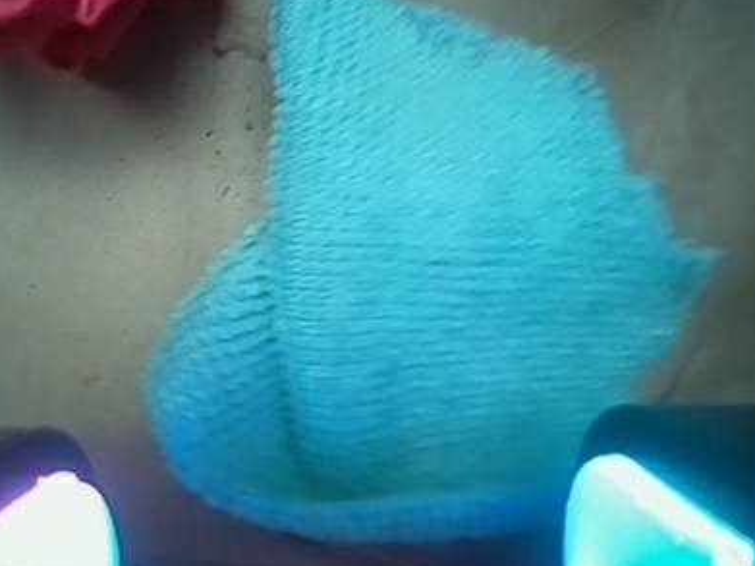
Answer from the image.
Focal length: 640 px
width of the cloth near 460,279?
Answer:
5.8cm.
